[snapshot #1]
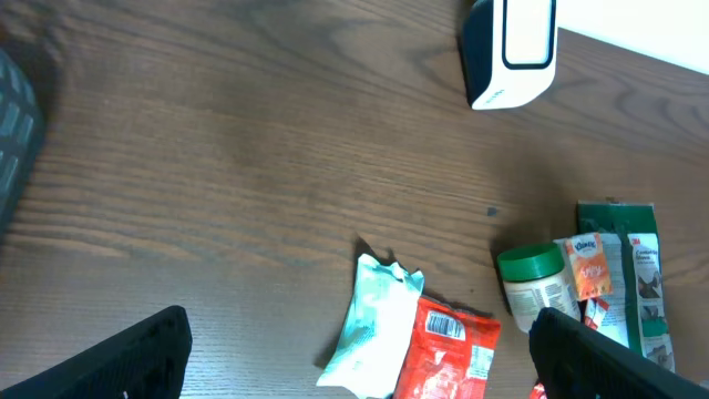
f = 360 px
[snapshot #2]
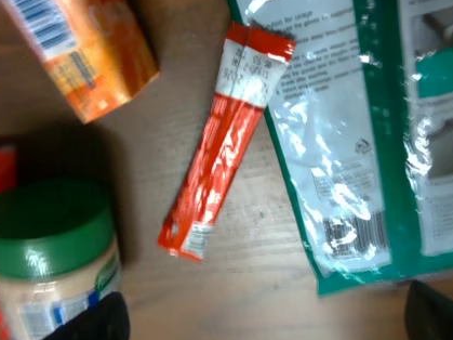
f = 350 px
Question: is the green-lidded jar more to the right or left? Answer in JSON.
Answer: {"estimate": "left"}

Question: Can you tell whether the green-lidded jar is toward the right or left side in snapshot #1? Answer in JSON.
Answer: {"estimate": "right"}

